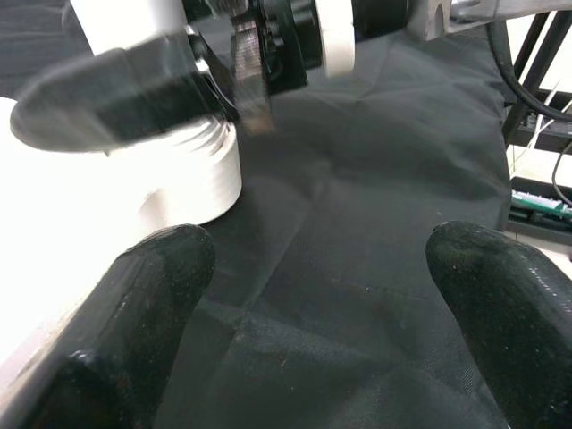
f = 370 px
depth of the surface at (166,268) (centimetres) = 7.1
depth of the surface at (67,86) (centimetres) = 9.2
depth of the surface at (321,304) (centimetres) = 14.5
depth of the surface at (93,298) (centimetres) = 6.4
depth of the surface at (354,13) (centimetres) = 11.5
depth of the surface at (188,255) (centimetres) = 7.0
